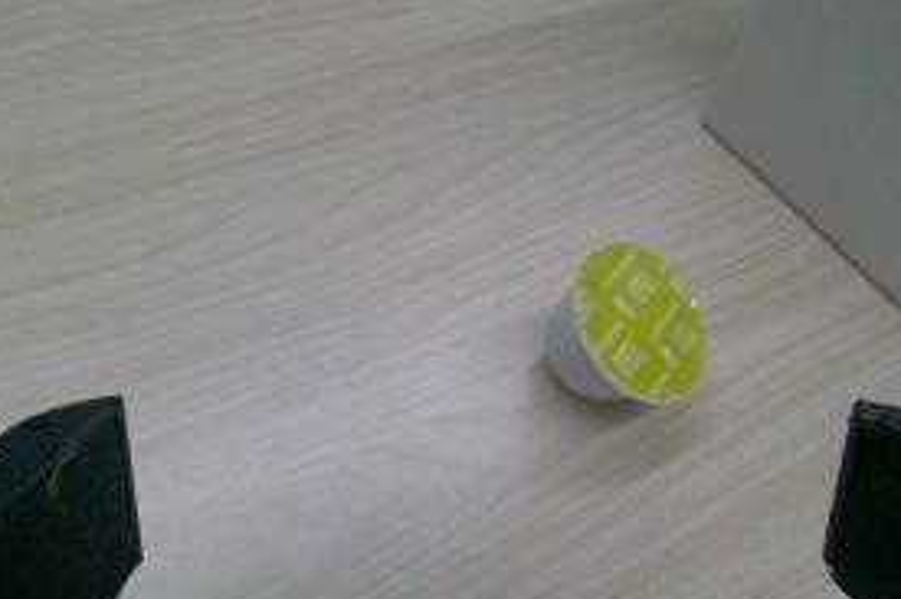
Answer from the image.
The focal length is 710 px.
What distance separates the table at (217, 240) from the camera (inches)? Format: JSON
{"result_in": 10.8}
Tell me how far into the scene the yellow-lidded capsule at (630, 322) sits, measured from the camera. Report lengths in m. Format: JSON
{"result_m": 0.223}
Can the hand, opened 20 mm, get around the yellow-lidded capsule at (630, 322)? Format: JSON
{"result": false}
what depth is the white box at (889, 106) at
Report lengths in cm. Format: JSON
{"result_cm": 25.8}
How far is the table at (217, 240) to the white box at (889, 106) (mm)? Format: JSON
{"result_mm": 254}
